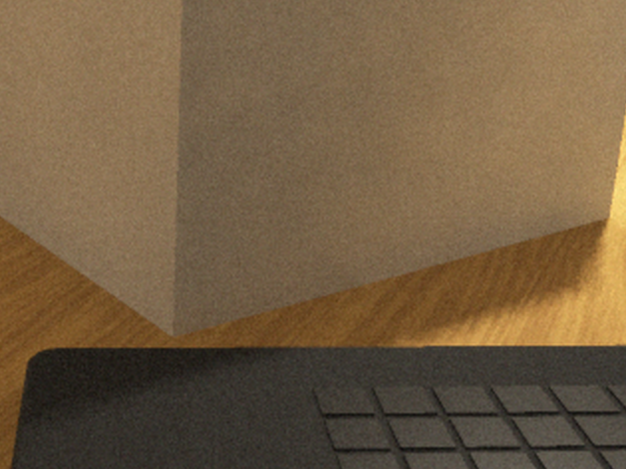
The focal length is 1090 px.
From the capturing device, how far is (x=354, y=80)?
1.378 feet

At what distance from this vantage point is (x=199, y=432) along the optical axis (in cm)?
31.8

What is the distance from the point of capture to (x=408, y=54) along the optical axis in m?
0.43

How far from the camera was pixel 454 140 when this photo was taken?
18.43 inches

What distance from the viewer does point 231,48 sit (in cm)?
37.7

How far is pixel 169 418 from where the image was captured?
32.4 centimetres

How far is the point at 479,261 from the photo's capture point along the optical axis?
1.621 feet

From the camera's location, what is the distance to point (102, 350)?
0.36 metres
